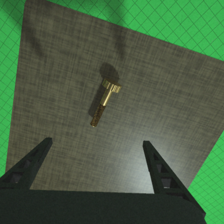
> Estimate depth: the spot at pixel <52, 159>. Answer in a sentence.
It's roughly 0.231 m from the lens.
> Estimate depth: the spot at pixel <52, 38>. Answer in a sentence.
It's roughly 0.178 m from the lens.
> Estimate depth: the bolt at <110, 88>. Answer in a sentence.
It's roughly 0.176 m from the lens.
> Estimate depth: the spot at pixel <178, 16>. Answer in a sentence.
It's roughly 0.170 m from the lens.
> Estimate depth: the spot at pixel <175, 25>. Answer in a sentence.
It's roughly 0.173 m from the lens.
